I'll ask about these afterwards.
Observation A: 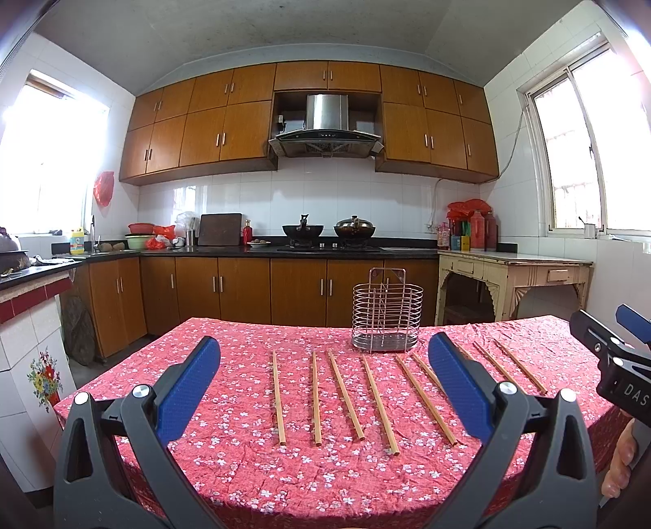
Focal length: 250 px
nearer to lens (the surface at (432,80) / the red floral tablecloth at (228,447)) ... the red floral tablecloth at (228,447)
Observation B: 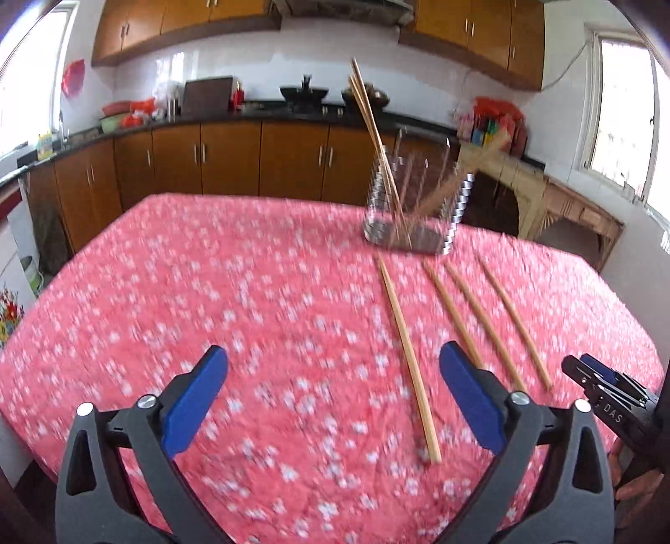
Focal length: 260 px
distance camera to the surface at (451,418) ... 16 centimetres
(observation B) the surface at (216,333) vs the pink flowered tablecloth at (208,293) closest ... the surface at (216,333)
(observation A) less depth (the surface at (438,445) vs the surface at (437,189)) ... the surface at (438,445)
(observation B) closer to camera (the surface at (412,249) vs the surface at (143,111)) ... the surface at (412,249)
